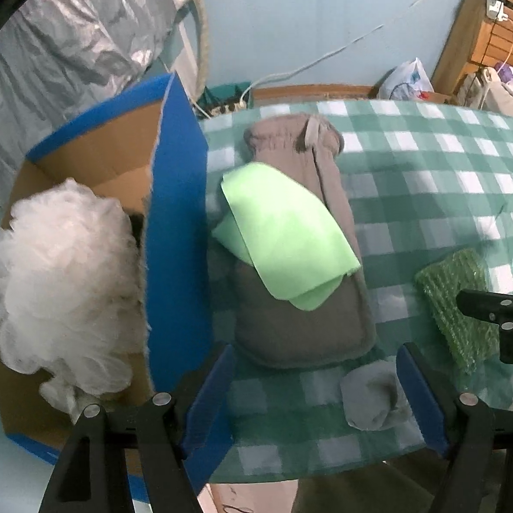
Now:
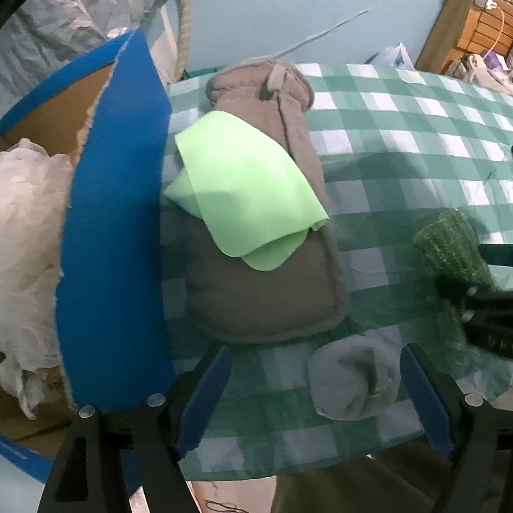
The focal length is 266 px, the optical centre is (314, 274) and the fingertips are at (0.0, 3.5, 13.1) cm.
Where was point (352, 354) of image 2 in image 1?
[378, 377]
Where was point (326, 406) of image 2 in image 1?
[356, 419]
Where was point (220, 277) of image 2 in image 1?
[267, 314]
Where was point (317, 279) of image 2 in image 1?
[349, 314]
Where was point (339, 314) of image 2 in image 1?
[368, 344]
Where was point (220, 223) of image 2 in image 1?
[269, 271]
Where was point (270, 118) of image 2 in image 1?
[307, 170]
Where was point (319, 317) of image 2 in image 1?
[351, 347]
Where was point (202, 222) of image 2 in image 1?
[254, 269]
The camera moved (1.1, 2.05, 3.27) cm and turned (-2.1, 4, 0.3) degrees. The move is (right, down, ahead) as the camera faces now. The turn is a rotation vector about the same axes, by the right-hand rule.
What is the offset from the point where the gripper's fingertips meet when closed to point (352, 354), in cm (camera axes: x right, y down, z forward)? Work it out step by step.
Match in image 1: (378, 377)
Lens distortion: too large to triangulate
Depth ≈ 13.9 cm
Right of the camera ≈ 2.1 cm
Down from the camera ≈ 4.4 cm
Offset = (right, down, depth) − fingertips = (2.1, 4.4, 13.9) − (0.0, 3.5, 13.1) = (2.1, 0.9, 0.8) cm
Between the fingers? maybe
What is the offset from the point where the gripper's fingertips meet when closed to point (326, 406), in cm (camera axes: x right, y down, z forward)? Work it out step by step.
Match in image 1: (356, 419)
Lens distortion: too large to triangulate
Depth ≈ 13.7 cm
Right of the camera ≈ 0.7 cm
Down from the camera ≈ 7.4 cm
Offset = (right, down, depth) − fingertips = (0.7, 7.4, 13.7) − (0.0, 3.5, 13.1) = (0.7, 3.9, 0.6) cm
Between the fingers? no
